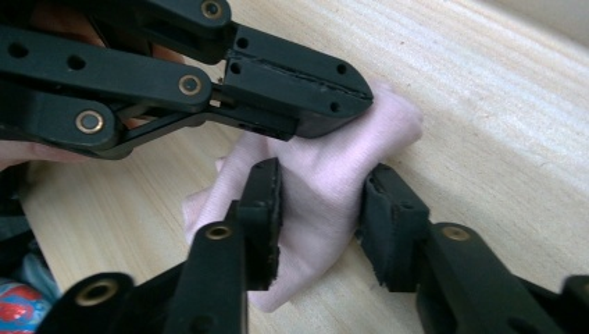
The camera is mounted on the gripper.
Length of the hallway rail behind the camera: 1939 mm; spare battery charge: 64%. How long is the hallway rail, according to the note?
1939 mm
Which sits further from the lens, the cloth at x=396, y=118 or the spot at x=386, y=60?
Probably the spot at x=386, y=60.
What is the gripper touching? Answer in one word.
Cloth
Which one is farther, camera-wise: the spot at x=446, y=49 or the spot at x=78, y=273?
That's the spot at x=78, y=273.
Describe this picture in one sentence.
Black gripper fingers with brass-coloured joints surround a crumpled pale pink cloth on a light wooden surface, with another black jointed gripper reaching in from the upper left.
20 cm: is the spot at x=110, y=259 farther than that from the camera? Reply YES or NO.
NO
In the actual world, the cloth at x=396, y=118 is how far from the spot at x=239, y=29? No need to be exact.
I'd say 4 cm.
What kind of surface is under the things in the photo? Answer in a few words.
A light wood-grain surface
